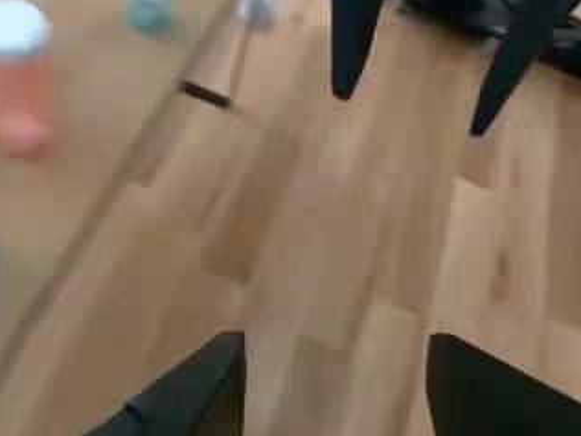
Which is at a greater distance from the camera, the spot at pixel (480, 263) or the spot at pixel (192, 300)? the spot at pixel (480, 263)
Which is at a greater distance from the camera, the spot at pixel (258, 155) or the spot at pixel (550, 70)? the spot at pixel (550, 70)
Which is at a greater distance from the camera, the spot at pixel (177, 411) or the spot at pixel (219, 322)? the spot at pixel (219, 322)
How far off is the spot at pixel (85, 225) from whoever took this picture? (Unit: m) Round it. ~0.24 m
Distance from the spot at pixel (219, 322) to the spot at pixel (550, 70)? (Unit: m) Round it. ~0.46 m
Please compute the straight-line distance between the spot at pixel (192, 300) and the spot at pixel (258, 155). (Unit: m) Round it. ~0.14 m
